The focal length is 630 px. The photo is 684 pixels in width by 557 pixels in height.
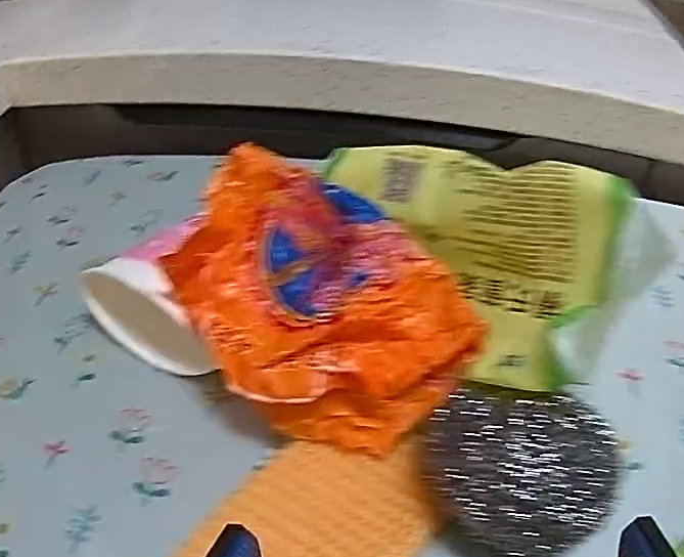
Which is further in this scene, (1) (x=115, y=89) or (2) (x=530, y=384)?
(1) (x=115, y=89)

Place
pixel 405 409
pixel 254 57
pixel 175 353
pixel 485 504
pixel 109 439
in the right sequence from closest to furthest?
pixel 485 504 < pixel 405 409 < pixel 109 439 < pixel 175 353 < pixel 254 57

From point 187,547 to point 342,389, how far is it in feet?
0.269

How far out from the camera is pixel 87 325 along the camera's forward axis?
313 mm

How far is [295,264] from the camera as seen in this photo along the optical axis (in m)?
0.259

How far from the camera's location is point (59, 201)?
16.11 inches

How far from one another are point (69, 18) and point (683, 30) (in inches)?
30.73

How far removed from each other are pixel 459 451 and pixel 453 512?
22 mm

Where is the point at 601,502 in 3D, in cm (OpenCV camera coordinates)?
(8.9, 7.6, 19.4)

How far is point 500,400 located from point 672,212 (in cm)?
26.4

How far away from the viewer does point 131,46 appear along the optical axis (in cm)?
42.7

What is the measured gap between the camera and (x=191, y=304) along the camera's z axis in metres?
0.260

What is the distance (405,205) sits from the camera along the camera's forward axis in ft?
0.877

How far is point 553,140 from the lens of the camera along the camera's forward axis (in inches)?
16.31

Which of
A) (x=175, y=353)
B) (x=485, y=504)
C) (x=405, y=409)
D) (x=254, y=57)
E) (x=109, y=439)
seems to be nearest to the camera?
(x=485, y=504)

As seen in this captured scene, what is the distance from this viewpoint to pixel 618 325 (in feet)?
1.016

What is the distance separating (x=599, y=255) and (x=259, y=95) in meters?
0.285

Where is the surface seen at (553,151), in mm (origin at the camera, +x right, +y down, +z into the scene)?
(146, -92, 419)

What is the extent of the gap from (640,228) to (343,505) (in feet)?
0.484

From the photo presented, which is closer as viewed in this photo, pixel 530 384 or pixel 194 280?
pixel 530 384

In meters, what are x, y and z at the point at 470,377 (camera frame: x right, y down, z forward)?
(0.048, 0.037, 0.229)

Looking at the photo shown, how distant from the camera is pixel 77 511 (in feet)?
0.753
